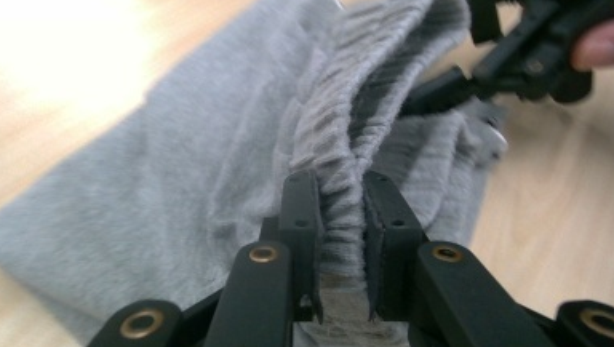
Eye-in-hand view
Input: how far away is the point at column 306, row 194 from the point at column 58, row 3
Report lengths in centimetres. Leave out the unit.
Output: 28
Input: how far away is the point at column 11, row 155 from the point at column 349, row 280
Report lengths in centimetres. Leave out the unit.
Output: 19
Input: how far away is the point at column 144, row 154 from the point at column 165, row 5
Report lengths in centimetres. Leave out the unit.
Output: 15
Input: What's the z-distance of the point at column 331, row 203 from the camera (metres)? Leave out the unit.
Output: 0.09
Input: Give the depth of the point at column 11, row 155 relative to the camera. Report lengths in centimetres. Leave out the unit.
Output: 18
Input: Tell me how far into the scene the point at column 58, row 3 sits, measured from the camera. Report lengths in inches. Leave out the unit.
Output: 10
